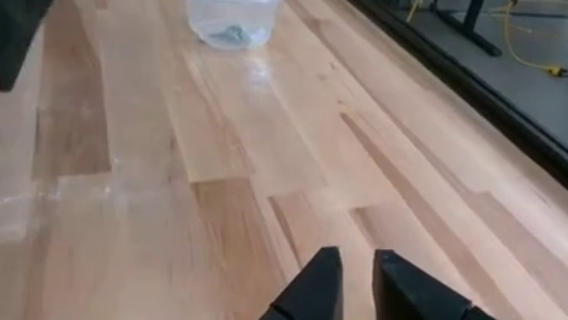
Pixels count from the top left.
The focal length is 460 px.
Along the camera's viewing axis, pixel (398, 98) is 43 cm out.
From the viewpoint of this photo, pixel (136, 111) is 36 cm away.
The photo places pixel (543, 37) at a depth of 324 cm.
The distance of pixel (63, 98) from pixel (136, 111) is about 5 cm.
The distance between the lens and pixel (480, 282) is 25 cm.
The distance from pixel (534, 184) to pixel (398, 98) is 14 cm.
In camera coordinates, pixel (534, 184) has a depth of 34 cm.
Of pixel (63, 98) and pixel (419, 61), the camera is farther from pixel (419, 61).
